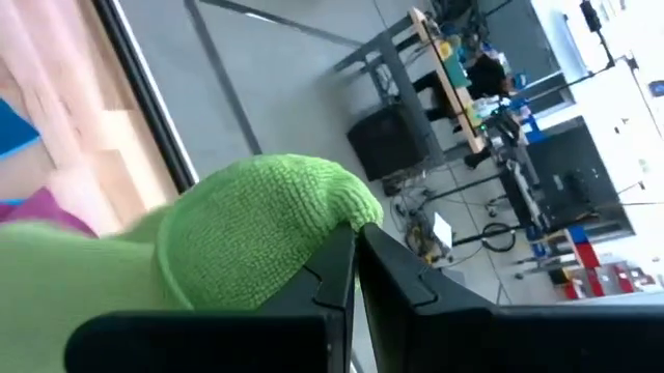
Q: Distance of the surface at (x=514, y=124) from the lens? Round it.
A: 106 in.
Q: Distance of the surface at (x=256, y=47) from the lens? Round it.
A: 89 in.
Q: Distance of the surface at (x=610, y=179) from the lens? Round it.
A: 97 in.
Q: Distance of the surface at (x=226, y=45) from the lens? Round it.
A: 79 in.
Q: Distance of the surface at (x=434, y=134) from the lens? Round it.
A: 108 in.
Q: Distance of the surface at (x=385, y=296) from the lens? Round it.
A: 3 in.
